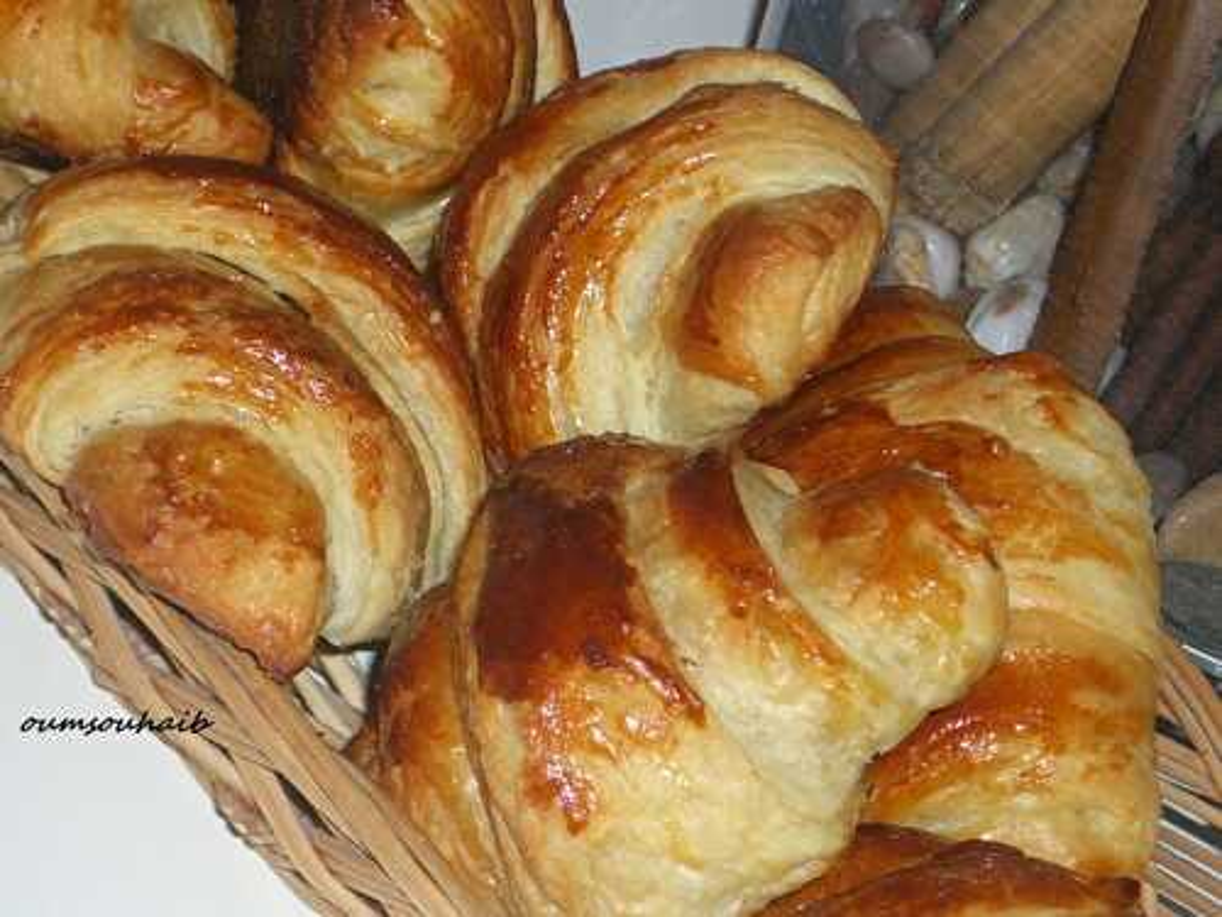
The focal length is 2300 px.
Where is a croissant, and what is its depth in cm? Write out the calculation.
Position in the image: (1052, 563)
Endpoints: (905, 289), (1105, 871)
Span in pixels = sqrt((1105 - 905)^2 + (871 - 289)^2) = 615 px
Physical span: about 9.5 cm
Depth = focal length * physical span / span in pixels = 2300 * 9.5 / 615 = 35.5 cm
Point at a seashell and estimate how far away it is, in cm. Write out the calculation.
Position in the image: (1015, 243)
Endpoints: (966, 279), (1061, 206)
Span in pixels = sqrt((1061 - 966)^2 + (279 - 206)^2) = 120 px
Physical span: about 2.7 cm
Depth = focal length * physical span / span in pixels = 2300 * 2.7 / 120 = 51.8 cm
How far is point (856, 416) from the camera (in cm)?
36.8
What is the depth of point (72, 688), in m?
0.390
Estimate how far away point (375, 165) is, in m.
0.403
